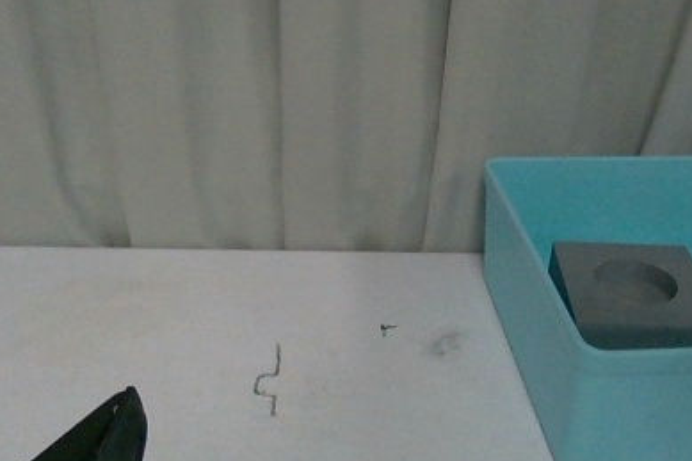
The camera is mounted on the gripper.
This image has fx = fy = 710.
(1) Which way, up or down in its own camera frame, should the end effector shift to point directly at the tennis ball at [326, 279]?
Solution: This photo doesn't show any tennis ball.
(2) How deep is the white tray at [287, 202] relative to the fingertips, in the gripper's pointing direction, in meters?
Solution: There isn't a white tray in this view.
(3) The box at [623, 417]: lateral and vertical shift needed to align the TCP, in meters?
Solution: Right: 0.134 metres, then down: 0.196 metres.
